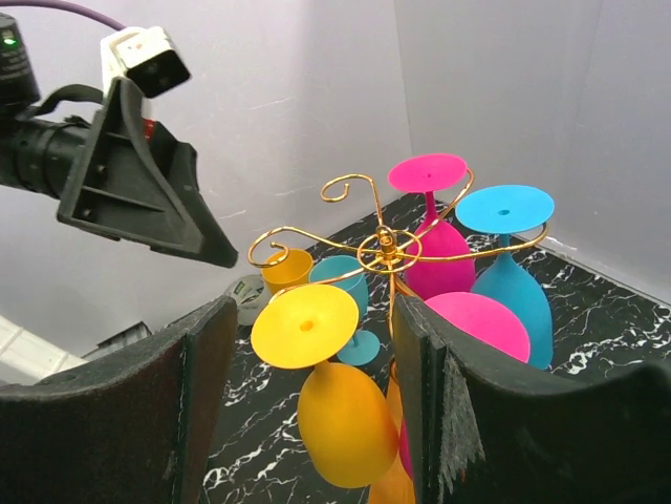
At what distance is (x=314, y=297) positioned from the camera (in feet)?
0.989

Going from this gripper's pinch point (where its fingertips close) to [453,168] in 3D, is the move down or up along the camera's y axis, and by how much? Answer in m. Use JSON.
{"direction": "up", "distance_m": 0.100}

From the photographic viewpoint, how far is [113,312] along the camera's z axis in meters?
0.824

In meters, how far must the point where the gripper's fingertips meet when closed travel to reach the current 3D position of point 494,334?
0.156

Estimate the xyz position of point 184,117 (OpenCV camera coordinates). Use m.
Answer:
(-0.272, -0.247, 0.733)

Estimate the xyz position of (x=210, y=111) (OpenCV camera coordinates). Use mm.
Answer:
(-231, -263, 751)

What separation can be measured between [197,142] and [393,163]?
47.5 centimetres

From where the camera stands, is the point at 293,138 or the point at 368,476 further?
the point at 293,138

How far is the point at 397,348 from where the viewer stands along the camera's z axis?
14.0 cm

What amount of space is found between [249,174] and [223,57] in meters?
0.221

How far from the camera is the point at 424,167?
415 mm

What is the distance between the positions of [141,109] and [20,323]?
68.1cm

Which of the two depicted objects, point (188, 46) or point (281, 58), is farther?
point (281, 58)

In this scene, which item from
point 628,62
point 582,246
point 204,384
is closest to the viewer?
point 204,384

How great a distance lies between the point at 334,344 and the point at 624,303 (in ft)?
1.942

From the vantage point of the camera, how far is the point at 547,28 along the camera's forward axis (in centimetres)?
62.1

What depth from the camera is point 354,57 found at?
2.777ft

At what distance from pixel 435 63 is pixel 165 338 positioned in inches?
34.43

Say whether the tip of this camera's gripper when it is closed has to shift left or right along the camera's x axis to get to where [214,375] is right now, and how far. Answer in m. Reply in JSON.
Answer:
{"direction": "left", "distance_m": 0.027}

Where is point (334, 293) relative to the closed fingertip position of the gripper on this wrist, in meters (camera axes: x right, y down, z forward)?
(0.007, 0.010, 0.150)

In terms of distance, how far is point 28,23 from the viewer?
0.579 m

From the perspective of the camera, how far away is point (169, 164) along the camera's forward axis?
353mm

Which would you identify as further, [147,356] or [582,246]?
[582,246]

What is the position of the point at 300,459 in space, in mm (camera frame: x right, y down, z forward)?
(-49, 278, 561)

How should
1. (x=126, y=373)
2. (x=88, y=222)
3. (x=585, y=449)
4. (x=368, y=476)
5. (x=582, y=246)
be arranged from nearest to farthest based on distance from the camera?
(x=585, y=449), (x=126, y=373), (x=88, y=222), (x=368, y=476), (x=582, y=246)

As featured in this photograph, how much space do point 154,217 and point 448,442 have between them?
0.776ft

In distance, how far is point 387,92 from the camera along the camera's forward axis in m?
0.923
